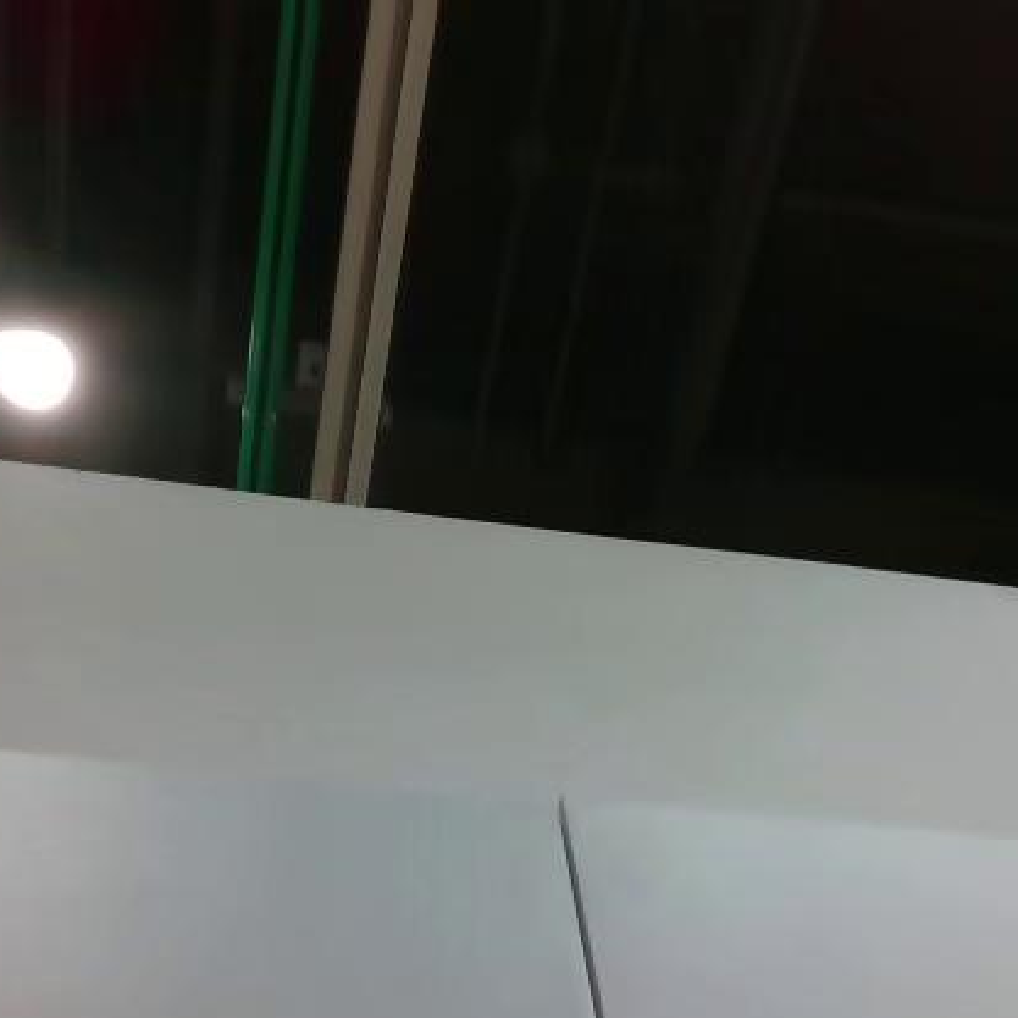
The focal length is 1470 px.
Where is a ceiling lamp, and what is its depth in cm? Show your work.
Position in the image: (28, 367)
Opposite edges: (28, 325), (28, 413)
Size in pixels = 413 - 325 = 88 px
Physical size ≈ 14.4 cm
Distance = focal length * physical size / size in pixels = 1470 * 14.4 / 88 = 240.5 cm
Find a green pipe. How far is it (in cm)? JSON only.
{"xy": [269, 245], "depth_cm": 224.5}
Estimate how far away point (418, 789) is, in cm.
81.0
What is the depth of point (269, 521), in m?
1.083
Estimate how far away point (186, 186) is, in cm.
218.9
